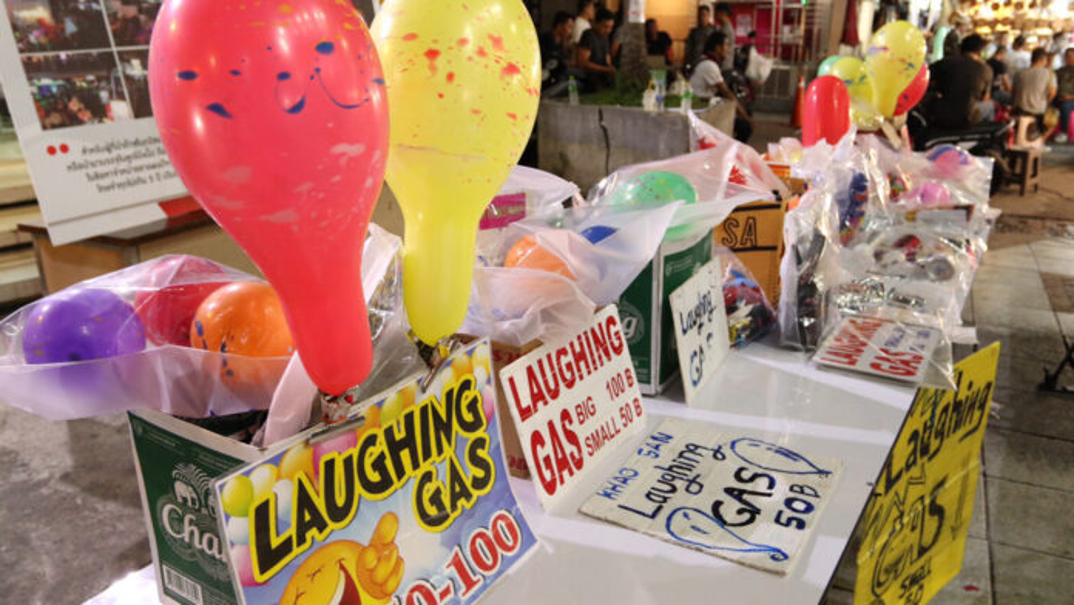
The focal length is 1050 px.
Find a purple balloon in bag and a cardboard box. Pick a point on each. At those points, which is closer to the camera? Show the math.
Purple balloon in bag: pixel (81, 327), depth: about 111.5 cm
Cardboard box: pixel (658, 309), depth: about 169.3 cm
Compare the depths: 111.5 < 169.3
Answer: purple balloon in bag
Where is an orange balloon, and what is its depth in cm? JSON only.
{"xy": [243, 329], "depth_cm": 113.1}
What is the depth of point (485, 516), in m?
1.32
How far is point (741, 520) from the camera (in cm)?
140.0
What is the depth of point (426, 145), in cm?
113.7
